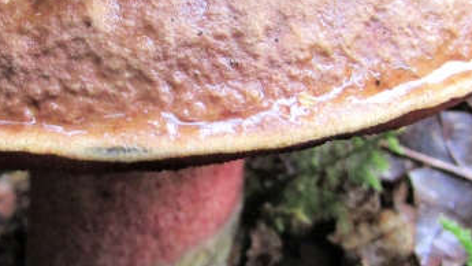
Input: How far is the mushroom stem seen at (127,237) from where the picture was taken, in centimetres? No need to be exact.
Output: About 15 centimetres
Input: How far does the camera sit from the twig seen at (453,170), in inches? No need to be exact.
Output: About 6 inches
